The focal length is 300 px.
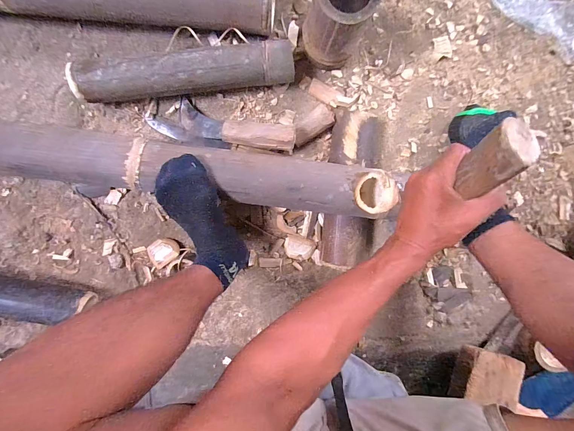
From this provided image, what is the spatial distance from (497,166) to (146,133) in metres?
0.539

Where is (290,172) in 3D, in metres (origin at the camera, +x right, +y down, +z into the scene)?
(0.006, -0.066, 0.454)

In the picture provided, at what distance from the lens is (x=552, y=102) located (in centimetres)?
57.4

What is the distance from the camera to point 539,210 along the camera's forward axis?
59.3 cm

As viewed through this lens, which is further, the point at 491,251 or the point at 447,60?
the point at 447,60

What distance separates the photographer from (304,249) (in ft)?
1.910

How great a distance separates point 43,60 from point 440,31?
0.721m

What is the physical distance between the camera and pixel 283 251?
23.19 inches

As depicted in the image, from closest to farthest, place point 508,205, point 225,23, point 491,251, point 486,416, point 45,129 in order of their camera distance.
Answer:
point 486,416
point 491,251
point 225,23
point 45,129
point 508,205

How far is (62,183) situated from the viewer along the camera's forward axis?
1.767ft

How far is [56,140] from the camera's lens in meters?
0.527

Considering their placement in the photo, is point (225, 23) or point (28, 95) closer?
point (225, 23)

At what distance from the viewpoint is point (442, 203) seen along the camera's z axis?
0.325m

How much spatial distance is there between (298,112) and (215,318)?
16.85 inches

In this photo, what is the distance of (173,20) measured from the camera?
0.472 meters

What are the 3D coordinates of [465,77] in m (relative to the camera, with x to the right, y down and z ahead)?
(0.341, -0.265, 0.565)

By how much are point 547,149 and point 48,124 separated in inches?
37.01

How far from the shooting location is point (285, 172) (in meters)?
0.455

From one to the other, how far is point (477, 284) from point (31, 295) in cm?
84.8

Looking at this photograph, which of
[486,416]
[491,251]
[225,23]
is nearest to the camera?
[486,416]

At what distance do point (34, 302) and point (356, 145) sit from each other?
626 millimetres

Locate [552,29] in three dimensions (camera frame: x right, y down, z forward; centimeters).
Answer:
(49.2, -34.4, 54.8)

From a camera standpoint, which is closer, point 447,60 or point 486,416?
point 486,416
